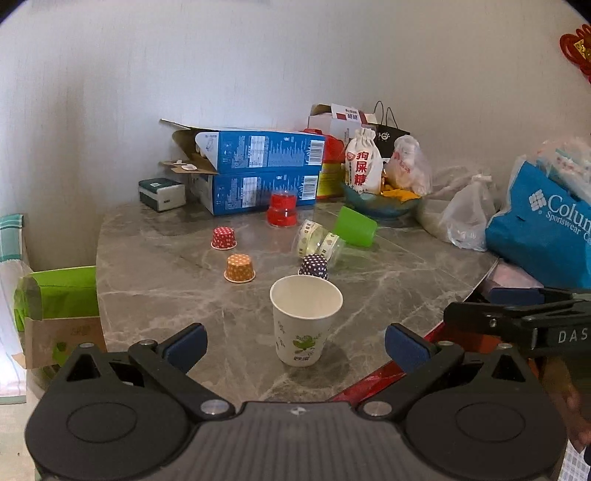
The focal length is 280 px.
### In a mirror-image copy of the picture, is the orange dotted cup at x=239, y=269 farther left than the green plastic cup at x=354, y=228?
No.

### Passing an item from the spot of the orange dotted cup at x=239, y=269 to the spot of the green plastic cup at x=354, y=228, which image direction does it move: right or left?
Right.

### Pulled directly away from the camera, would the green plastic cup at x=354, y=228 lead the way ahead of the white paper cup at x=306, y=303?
Yes.

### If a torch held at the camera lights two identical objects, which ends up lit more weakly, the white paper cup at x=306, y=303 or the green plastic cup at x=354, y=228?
The green plastic cup.

